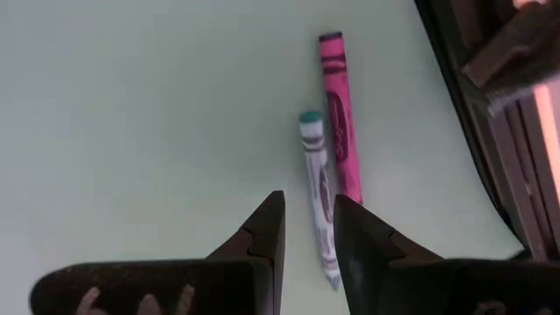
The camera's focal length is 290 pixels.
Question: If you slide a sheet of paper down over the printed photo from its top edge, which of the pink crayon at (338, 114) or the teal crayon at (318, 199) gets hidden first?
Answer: the pink crayon

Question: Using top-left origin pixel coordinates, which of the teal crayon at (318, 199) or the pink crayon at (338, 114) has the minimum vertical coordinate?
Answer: the pink crayon

